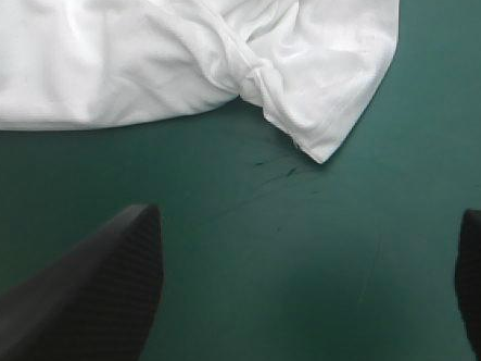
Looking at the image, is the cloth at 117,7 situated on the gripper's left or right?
left

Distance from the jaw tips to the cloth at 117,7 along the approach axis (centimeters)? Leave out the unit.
21.0

